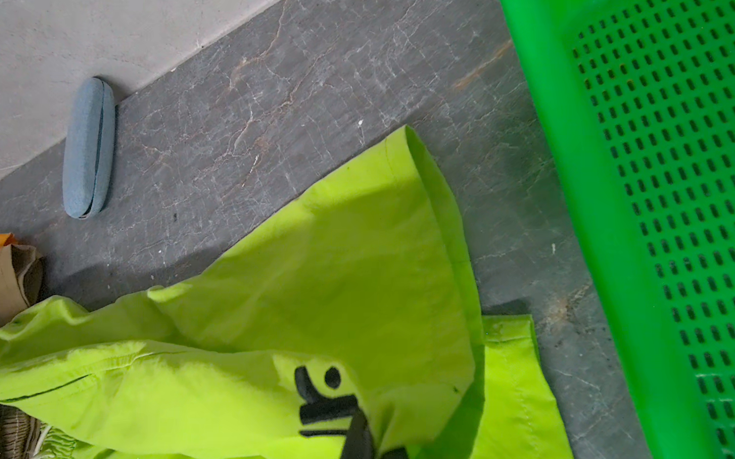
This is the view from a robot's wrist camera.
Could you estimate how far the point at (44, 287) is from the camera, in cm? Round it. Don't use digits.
Forty-three centimetres.

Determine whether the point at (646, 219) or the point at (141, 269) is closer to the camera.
The point at (646, 219).

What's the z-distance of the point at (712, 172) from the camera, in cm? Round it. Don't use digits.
Eighteen centimetres.

